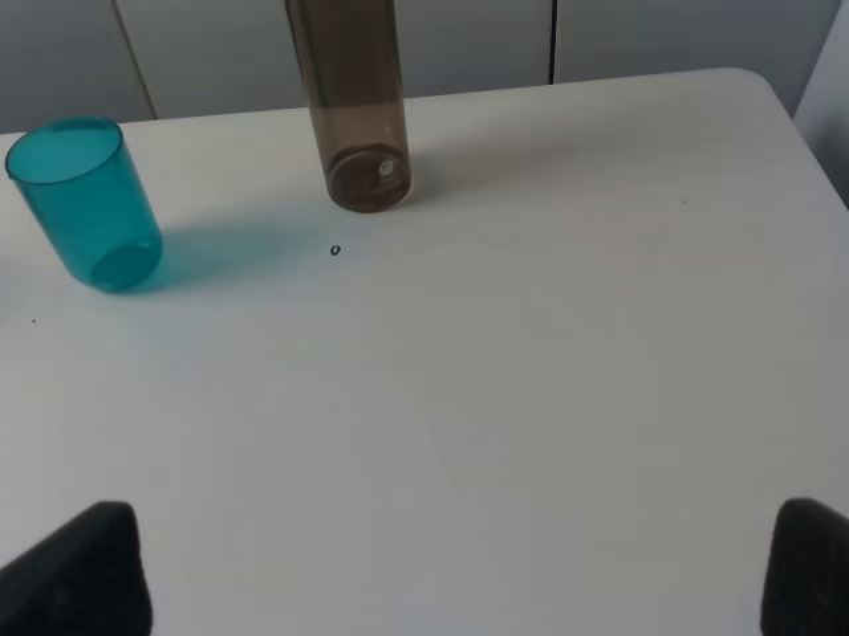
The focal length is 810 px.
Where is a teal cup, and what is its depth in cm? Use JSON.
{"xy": [89, 202], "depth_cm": 40.1}
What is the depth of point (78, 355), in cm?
41.4
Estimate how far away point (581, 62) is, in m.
0.677
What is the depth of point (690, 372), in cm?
38.4
